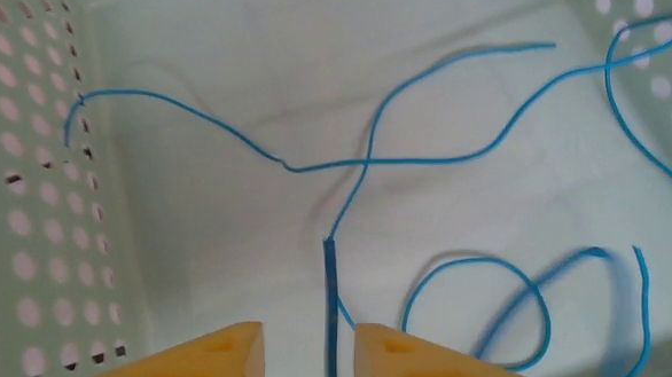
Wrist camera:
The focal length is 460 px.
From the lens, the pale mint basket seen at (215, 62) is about 0.232 m away.
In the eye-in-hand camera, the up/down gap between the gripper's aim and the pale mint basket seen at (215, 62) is 0.023 m up.
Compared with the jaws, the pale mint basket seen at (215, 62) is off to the left.
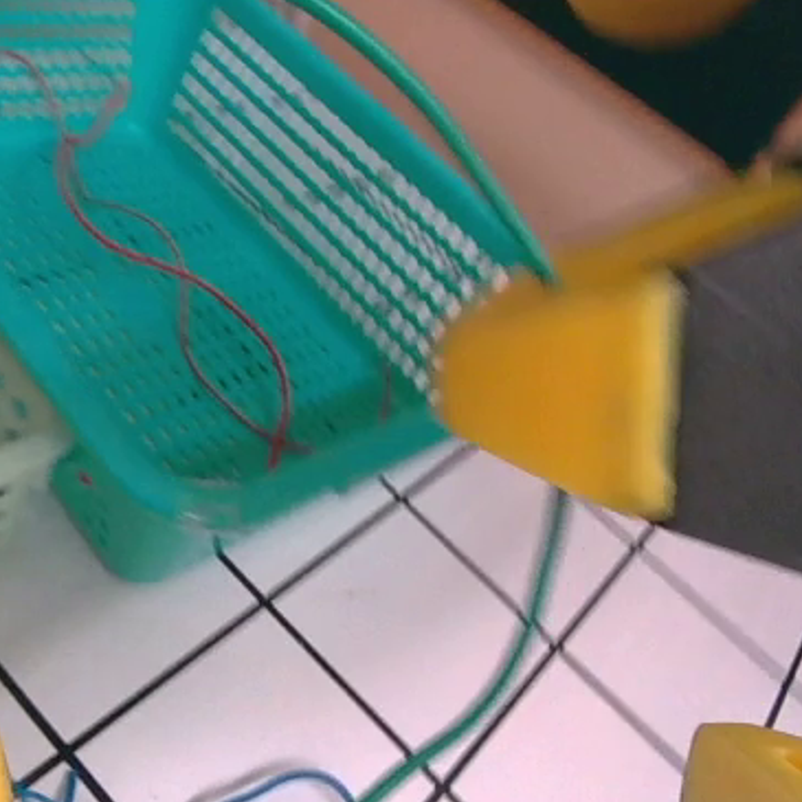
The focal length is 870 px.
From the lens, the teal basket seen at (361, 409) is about 0.450 m away.
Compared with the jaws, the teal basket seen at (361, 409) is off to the right.
